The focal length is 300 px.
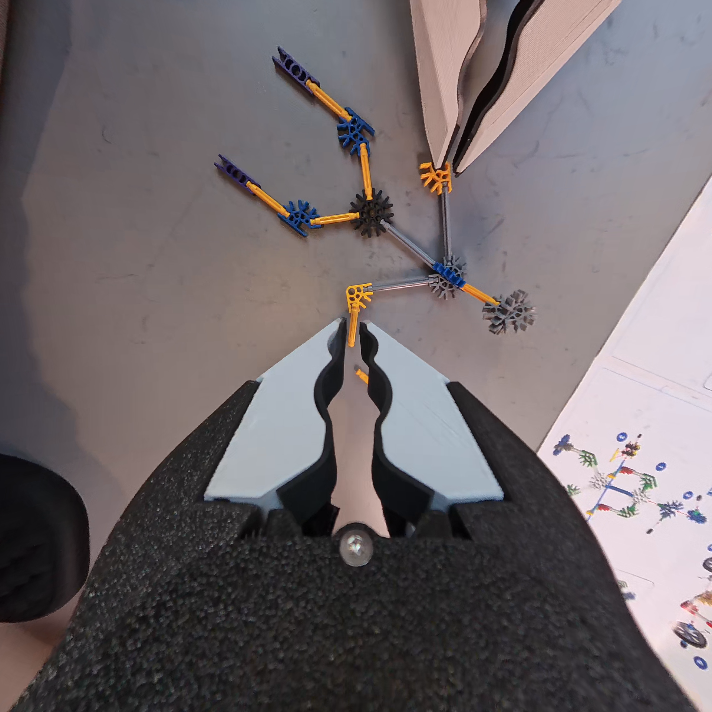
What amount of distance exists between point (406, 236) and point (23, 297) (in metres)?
0.22

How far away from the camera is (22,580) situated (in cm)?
19.5

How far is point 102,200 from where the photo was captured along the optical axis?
0.508 feet

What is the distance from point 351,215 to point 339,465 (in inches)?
5.99

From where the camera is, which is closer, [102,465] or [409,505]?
[409,505]

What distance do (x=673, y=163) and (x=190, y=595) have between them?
253mm

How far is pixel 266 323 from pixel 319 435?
0.366 feet

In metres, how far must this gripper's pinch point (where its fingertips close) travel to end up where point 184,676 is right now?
0.13

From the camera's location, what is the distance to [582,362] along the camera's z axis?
0.589 feet

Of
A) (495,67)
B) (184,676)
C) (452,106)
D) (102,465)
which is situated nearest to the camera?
(184,676)

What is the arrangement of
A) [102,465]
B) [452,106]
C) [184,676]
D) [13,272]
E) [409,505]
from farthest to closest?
[102,465], [13,272], [452,106], [409,505], [184,676]

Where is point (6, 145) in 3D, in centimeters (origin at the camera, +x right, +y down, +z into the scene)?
(-17.3, -10.4, 14.8)

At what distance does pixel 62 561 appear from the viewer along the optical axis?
199 mm

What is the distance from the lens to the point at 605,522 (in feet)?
0.69

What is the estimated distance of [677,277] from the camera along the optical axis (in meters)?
0.17

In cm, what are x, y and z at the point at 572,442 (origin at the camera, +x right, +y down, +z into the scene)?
(14.1, 5.6, 19.4)

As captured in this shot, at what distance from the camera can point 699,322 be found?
17.2 cm

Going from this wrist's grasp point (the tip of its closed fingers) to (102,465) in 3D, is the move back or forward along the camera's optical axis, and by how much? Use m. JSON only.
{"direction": "forward", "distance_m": 0.043}

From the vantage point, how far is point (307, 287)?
0.17 metres

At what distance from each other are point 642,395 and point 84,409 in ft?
1.13

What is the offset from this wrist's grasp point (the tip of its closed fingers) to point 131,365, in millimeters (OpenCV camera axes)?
(-134, 20, 26)

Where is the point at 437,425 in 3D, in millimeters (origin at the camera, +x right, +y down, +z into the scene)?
(22, 19, 82)

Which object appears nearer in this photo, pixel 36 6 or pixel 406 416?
pixel 406 416

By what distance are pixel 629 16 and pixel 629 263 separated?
0.11 metres

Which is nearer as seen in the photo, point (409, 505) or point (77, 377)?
point (409, 505)

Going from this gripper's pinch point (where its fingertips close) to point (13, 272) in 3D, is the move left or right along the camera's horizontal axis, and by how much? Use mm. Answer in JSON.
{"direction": "left", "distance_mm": 188}

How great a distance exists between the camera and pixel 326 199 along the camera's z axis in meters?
0.16
